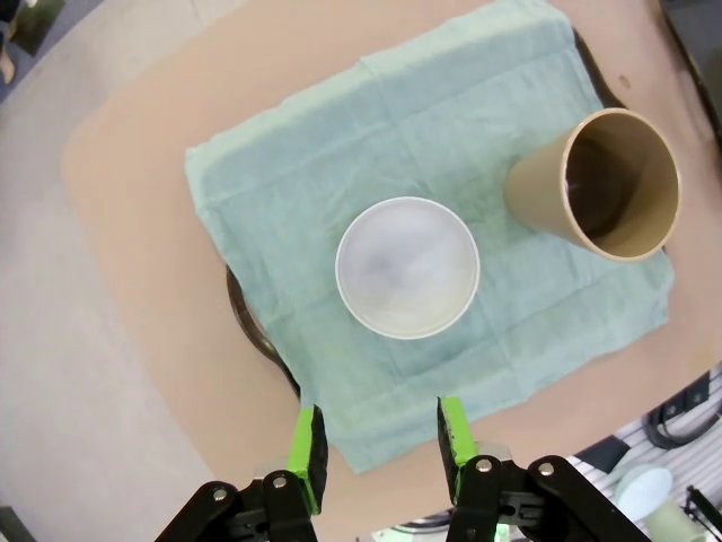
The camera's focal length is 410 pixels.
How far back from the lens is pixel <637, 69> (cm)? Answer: 34.2 cm
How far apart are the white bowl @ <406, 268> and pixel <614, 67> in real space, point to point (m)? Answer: 0.329 m
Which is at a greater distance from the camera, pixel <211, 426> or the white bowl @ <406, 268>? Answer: Pixel <211, 426>
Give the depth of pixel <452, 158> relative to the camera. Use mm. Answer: 349 mm
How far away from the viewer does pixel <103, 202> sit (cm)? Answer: 36.4 cm
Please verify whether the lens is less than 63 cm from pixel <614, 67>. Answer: Yes
